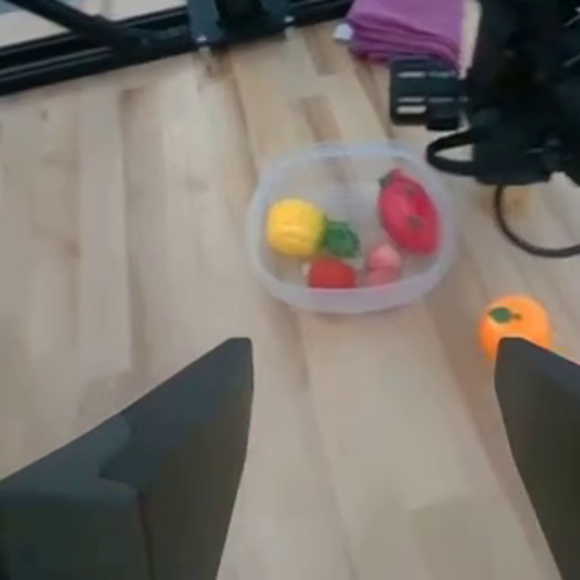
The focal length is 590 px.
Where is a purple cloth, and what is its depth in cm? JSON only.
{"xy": [407, 11], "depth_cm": 67.8}
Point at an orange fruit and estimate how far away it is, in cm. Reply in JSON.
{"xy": [517, 318], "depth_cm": 43.7}
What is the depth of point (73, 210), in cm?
60.1
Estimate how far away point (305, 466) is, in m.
0.437
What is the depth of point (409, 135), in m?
0.617
